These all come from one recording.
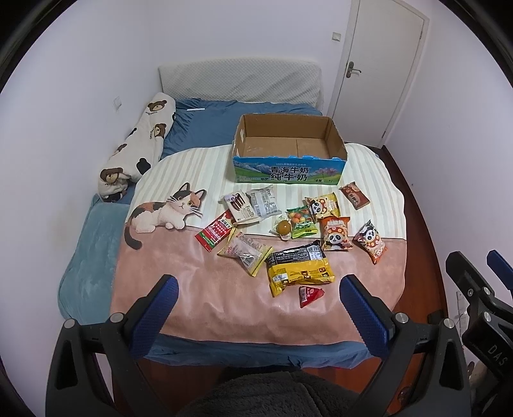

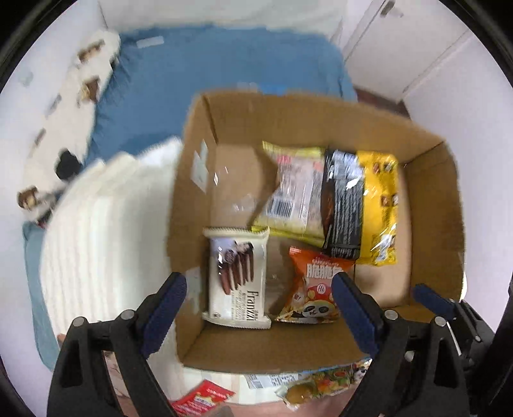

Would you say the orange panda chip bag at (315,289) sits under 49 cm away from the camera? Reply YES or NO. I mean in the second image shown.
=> YES
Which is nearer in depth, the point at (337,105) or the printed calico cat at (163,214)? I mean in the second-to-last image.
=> The printed calico cat at (163,214)
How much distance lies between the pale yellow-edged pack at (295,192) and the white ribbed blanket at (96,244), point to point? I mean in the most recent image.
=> 28.0 cm
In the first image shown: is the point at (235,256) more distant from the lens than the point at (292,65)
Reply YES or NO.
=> NO
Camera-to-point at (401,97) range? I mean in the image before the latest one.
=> 152.3 cm
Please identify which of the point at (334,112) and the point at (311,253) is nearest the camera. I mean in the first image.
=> The point at (311,253)
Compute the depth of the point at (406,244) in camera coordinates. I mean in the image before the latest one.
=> 49.9 cm
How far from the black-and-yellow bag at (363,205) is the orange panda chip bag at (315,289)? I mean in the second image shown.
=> 11.8 cm
